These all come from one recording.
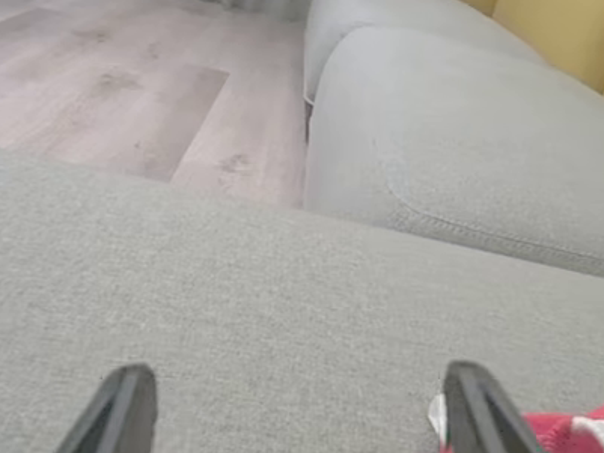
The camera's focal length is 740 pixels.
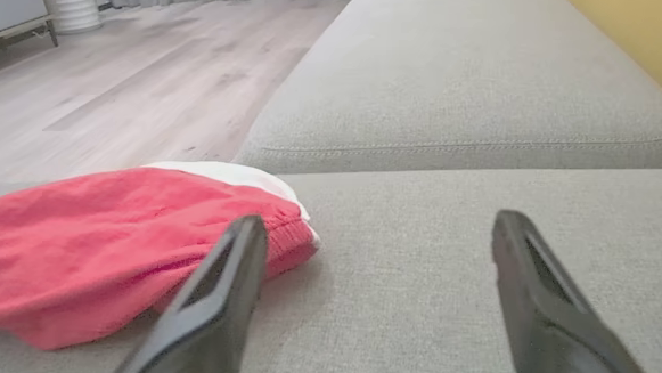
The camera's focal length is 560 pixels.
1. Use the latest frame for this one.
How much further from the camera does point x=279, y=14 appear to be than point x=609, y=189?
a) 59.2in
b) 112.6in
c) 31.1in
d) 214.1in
b
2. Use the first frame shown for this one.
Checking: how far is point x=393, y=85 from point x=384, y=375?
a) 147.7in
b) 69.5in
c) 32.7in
c
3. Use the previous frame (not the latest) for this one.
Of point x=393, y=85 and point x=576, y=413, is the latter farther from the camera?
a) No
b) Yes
a
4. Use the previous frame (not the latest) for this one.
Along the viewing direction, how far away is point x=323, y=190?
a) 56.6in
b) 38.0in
b
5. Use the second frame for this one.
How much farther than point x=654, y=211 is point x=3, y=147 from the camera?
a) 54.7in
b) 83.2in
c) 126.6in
a
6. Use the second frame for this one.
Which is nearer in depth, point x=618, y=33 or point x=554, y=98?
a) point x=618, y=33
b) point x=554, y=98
b
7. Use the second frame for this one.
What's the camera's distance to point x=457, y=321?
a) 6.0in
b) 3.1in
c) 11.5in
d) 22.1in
c
